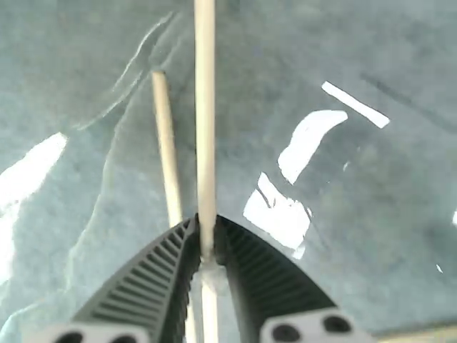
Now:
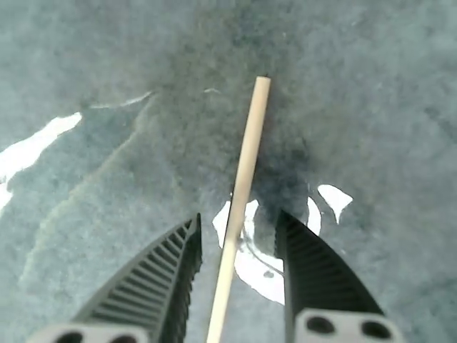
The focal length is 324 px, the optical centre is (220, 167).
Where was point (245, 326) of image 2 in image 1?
hidden
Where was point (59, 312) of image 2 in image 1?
[59, 270]
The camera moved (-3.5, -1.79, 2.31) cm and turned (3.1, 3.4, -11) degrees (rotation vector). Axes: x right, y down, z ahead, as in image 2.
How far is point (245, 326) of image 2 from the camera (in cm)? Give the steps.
In image 1: hidden, so can't triangulate
Depth: about 14.0 cm
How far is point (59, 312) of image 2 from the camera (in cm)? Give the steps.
In image 1: (59, 270)
Lens distortion: small
Without the rotation = (59, 270) rotated by (-3.1, -3.4, 11) degrees = (12, 257)
Parallax in y = 257 - 312 = -55 px
Pixels from centre = 257 - 167 = 90 px
Depth = (focal length * move down - pixels from centre * move ahead) / parallax = (324 * (-1.79) - 90 * 2.31) / (-55) = (-579.96 - 207.9) / (-55) = -787.86 / (-55) = 14.3 cm
